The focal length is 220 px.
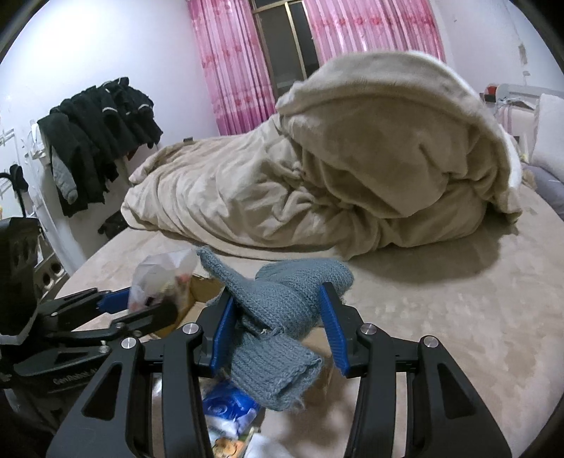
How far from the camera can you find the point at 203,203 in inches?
18.95

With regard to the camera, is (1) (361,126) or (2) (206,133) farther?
(2) (206,133)

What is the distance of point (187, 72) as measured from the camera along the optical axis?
2.13m

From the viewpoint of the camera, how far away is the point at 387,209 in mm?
336

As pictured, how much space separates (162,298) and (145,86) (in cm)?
261.5

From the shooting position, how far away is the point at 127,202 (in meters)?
0.75

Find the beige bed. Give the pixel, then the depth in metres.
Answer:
(458, 299), 0.245 metres

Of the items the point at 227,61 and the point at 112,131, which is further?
the point at 227,61

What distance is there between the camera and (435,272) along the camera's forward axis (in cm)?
30.8

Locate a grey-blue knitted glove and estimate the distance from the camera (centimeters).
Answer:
[279, 317], 11.7 centimeters

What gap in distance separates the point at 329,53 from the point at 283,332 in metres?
2.83

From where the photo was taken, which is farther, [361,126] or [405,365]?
[361,126]

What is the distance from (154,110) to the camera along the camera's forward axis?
1.88 metres

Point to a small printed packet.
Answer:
[226,447]

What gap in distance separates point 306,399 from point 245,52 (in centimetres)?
314.2

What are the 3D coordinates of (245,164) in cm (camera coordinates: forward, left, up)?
(42.3, 6.8, 13.4)

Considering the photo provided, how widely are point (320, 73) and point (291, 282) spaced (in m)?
0.27

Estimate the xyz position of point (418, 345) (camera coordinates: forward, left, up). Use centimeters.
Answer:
(6.5, -5.6, -4.6)

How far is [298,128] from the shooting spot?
0.32 m

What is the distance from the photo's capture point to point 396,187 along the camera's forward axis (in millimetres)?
271
